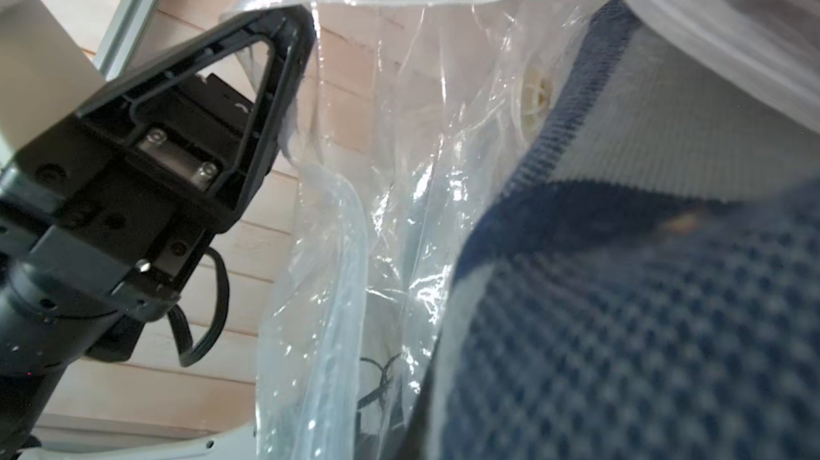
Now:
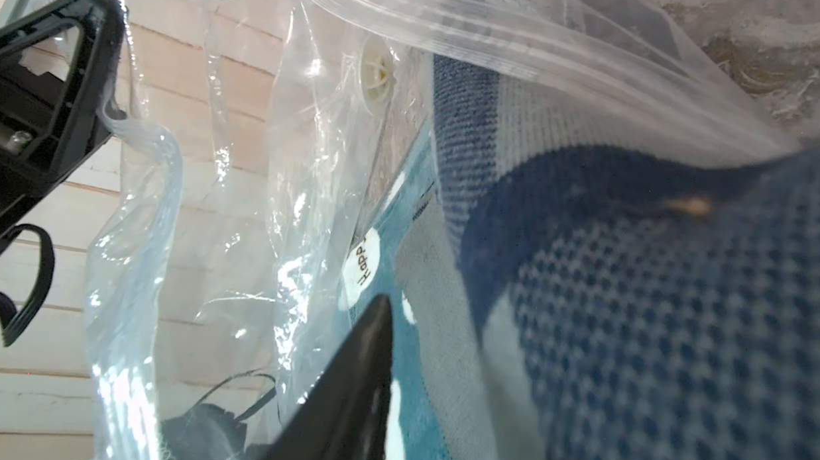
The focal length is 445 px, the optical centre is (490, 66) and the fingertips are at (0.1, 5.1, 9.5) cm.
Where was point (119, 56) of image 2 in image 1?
[304, 75]
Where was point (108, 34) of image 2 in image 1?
[298, 53]
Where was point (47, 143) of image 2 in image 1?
[234, 178]
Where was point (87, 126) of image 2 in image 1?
[270, 155]
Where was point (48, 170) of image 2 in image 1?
[235, 208]
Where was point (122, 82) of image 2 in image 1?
[304, 104]
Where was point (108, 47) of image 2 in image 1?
[297, 67]
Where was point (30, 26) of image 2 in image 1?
[218, 43]
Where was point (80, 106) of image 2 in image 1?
[267, 137]
